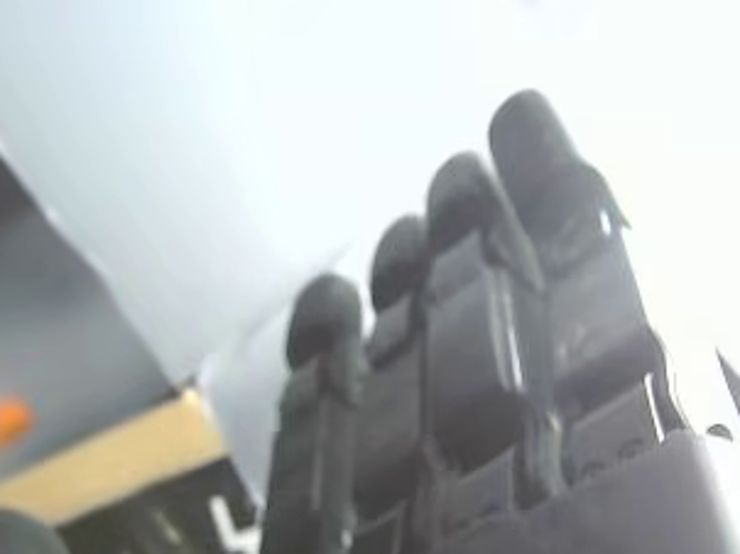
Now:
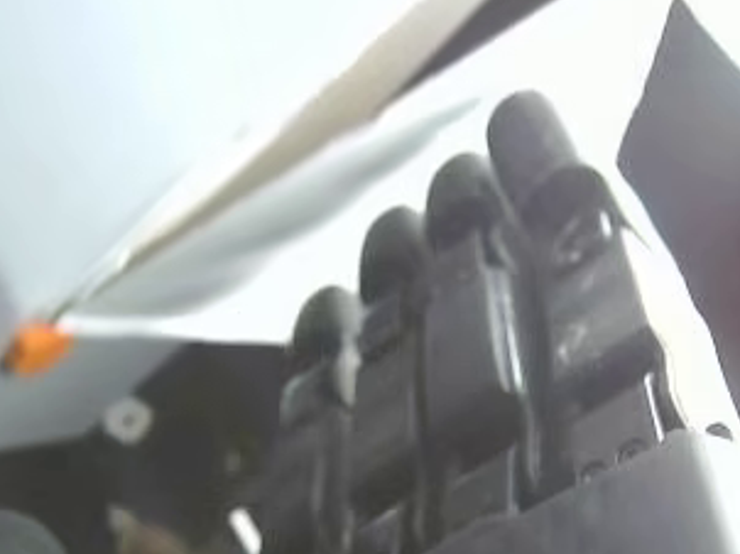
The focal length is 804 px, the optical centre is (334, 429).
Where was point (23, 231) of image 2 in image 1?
[170, 320]
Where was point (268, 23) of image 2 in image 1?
[347, 205]
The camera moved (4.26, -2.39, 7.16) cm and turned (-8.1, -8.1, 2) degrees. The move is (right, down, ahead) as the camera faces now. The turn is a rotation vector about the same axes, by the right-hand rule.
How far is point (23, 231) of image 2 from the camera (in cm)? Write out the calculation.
In image 1: (170, 320)
Lens distortion: small
Without the rotation = (170, 320) rotated by (8.1, 8.1, -2) degrees = (277, 208)
Parallax in x = 277 - 23 = 254 px
Pixels from centre = 277 - 334 = -57 px
Depth = (focal length * move right - pixels from centre * move ahead) / parallax = (804 * 4.26 - (-57) * 7.16) / 254 = (3425.04 - (-408.12)) / 254 = 3833.16 / 254 = 15.1 cm
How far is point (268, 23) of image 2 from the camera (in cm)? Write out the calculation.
In image 1: (347, 205)
Lens distortion: small
Without the rotation = (347, 205) rotated by (8.1, 8.1, -2) degrees = (455, 70)
Parallax in x = 455 - 268 = 187 px
Pixels from centre = 455 - 334 = 121 px
Depth = (focal length * move right - pixels from centre * move ahead) / parallax = (804 * 4.26 - 121 * 7.16) / 187 = (3425.04 - 866.36) / 187 = 2558.68 / 187 = 13.7 cm
